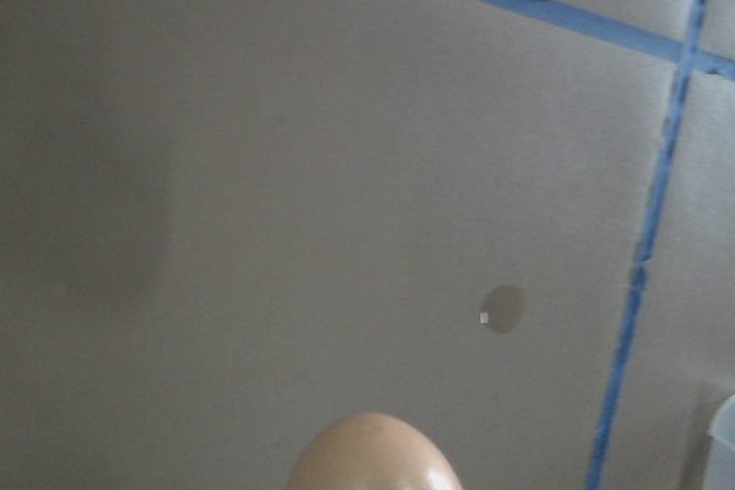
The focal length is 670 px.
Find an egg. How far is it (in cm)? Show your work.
Pixel: (372, 463)
Opposite edges: (298, 463), (448, 463)
Size in the image = 448 - 298 = 150 px
True size ≈ 3.7 cm
Depth = focal length * true size / size in the image = 670 * 3.7 / 150 = 16.5 cm
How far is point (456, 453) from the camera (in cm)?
29.7
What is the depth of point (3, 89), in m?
0.205
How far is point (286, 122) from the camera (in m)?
0.245
